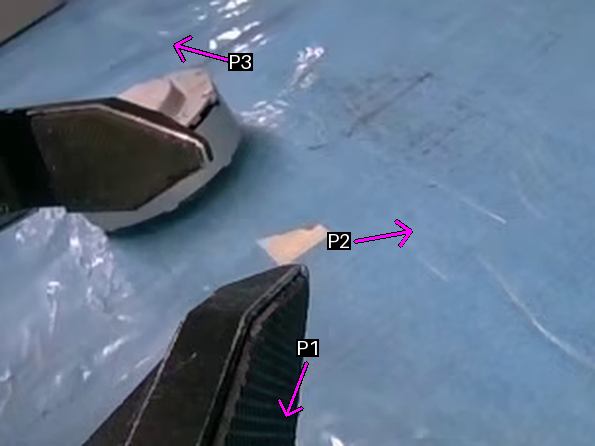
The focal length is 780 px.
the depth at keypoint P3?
58.6 centimeters
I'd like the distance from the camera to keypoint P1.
8.9 centimeters
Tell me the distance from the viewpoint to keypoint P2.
29.2 centimeters
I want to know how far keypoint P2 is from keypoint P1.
20.9 centimeters
